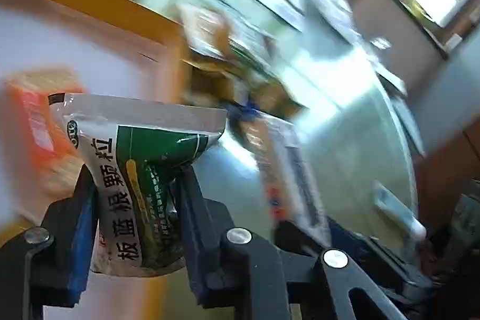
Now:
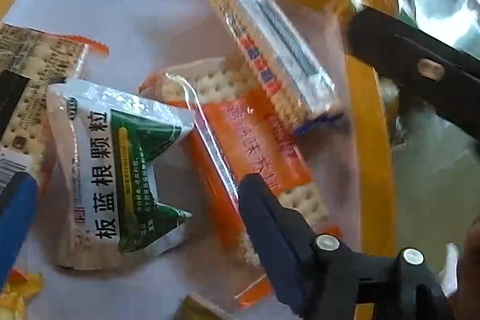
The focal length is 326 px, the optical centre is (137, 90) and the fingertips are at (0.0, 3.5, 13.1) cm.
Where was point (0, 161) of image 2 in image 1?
out of view
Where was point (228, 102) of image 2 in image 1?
[51, 93]
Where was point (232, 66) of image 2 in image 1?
[66, 72]
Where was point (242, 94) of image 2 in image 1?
[63, 89]
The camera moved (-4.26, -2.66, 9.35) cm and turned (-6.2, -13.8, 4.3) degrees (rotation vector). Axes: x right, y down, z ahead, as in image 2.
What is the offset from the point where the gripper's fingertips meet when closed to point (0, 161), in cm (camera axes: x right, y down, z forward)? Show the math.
Match in image 1: out of view, so can't triangulate
Estimated depth ≈ 12.5 cm
Right of the camera ≈ -5.7 cm
Down from the camera ≈ 3.0 cm
Offset = (right, down, depth) - fingertips = (-5.7, 3.0, 12.5) - (0.0, 3.5, 13.1) = (-5.7, -0.5, -0.6) cm
Between the fingers? no
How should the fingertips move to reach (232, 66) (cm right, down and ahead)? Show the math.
Match in image 1: (66, 72)
Lens distortion: small
With the camera's turn undone = (66, 72) rotated by (6.2, 13.8, -4.3) degrees = (143, 39)
Shift in x = 143 - 232 = -89 px
Pixels from centre = 143 - 137 = 6 px
Depth = (focal length × move right - pixels from centre × move ahead) / shift = (326 × (-4.26) - 6 × 9.35) / (-89) = (-1388.76 - 56.1) / (-89) = -1444.86 / (-89) = 16.2 cm
Right of the camera = (x - centre x) × depth / focal length = (232 - 137) × 16.2 / 326 = 4.7 cm
Down from the camera = (y - centre y) × depth / focal length = (66 - 90) × 16.2 / 326 = -1.2 cm
Offset = (right, down, depth) - fingertips = (4.7, -1.2, 16.2) - (0.0, 3.5, 13.1) = (4.7, -4.7, 3.1) cm
Between the fingers? no
